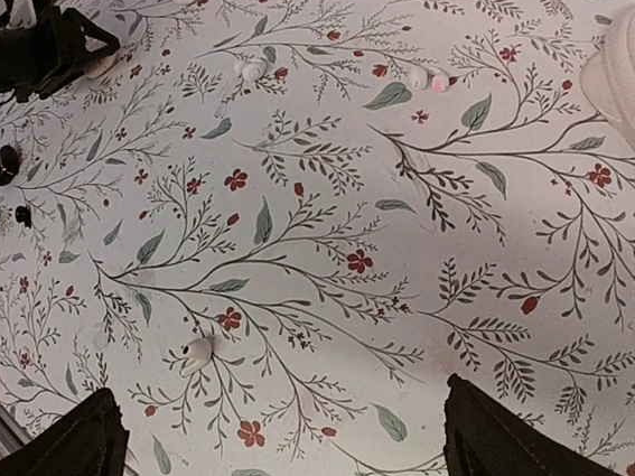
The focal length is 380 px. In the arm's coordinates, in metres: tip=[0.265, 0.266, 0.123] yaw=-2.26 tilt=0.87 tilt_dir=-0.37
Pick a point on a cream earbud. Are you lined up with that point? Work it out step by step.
Cream earbud: pixel (198, 352)
Going straight down, the gripper lands at: (358, 382)
Error right in the picture ≈ -0.095 m
Error up in the picture ≈ 0.019 m
Picture right, in the arm's axes = (cos(yaw), sin(yaw)) = (cos(-2.26), sin(-2.26)) = (-0.636, -0.772)
Picture up, in the arm's axes = (-sin(yaw), cos(yaw)) = (0.772, -0.636)
Move = error right × picture right + error up × picture up = -0.095 × (-0.636, -0.772) + 0.019 × (0.772, -0.636) = (0.075, 0.061) m
New position = tip + move = (0.265, 0.266) + (0.075, 0.061) = (0.340, 0.327) m
Distance to move = √(0.075² + 0.061²) = 0.097 m
Lined up (within 0.02 m)? 0.097 ≥ 0.02, so no
